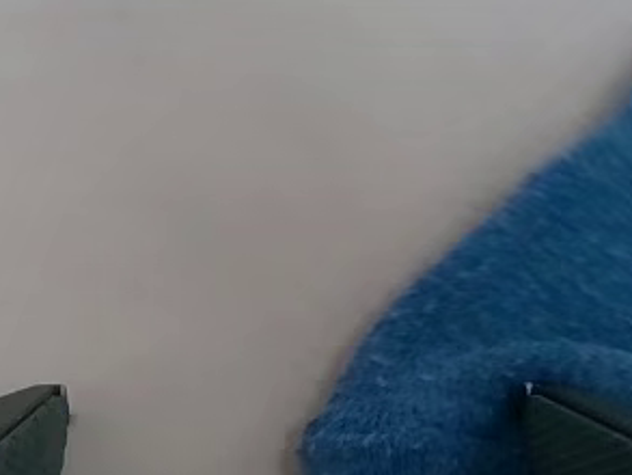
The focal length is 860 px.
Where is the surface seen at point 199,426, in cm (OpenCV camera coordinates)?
(-1.4, 2.3, 10.0)

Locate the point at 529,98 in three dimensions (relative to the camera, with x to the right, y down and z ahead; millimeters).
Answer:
(34, -22, 146)

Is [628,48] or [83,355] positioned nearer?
[83,355]

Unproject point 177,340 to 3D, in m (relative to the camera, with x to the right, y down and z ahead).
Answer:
(-0.018, 0.013, 0.107)

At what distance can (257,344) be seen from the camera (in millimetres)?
107

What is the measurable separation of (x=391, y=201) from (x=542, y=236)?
0.84 inches

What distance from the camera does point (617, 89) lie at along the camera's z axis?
0.151 m

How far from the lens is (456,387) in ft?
0.339

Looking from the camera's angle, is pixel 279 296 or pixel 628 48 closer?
pixel 279 296

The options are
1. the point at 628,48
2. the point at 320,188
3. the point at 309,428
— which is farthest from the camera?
the point at 628,48

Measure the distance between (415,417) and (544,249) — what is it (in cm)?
3.4

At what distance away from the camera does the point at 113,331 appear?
0.353 ft

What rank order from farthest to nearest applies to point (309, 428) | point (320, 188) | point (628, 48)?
point (628, 48)
point (320, 188)
point (309, 428)

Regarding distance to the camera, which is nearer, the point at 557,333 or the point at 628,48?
the point at 557,333

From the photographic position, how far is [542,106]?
14.5cm

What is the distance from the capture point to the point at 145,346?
0.107 metres

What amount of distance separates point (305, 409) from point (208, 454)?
0.52 inches

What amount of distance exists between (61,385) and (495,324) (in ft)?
0.182

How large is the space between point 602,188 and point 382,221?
1.33 inches

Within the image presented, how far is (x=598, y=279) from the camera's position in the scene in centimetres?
11.8

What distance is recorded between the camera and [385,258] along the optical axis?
118 millimetres

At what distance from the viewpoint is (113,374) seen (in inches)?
4.07

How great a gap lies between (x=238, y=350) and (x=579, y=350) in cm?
4.2
